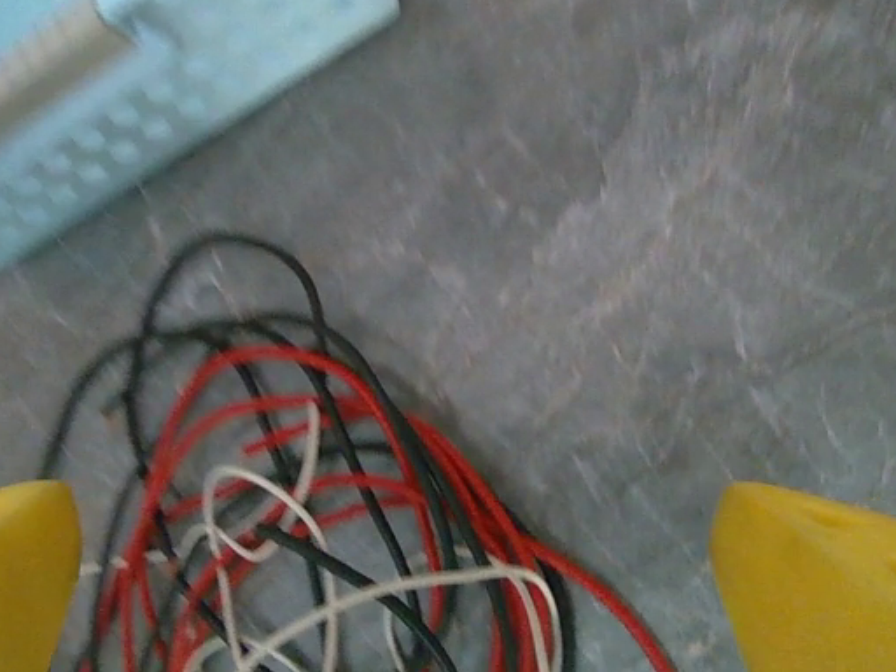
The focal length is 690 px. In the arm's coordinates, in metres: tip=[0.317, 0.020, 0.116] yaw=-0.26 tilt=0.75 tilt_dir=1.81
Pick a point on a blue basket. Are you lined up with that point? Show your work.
Blue basket: at (30, 114)
Spot straight below the gripper: (549, 452)
Error right in the image: about -0.113 m
Error up in the image: about 0.087 m
Image right, in the arm's axes = (cos(yaw), sin(yaw)) = (cos(-0.26), sin(-0.26)) = (0.966, -0.257)
Image up, in the arm's axes = (-sin(yaw), cos(yaw)) = (0.257, 0.966)
Move = error right * image right + error up * image up = -0.113 * (0.966, -0.257) + 0.087 * (0.257, 0.966) = (-0.087, 0.113) m
New position = tip + move = (0.317, 0.020) + (-0.087, 0.113) = (0.230, 0.133) m
Distance to move = sqrt((-0.087)^2 + 0.113^2) = 0.143 m
Lined up (within 0.02 m)? 0.143 >= 0.02, so no
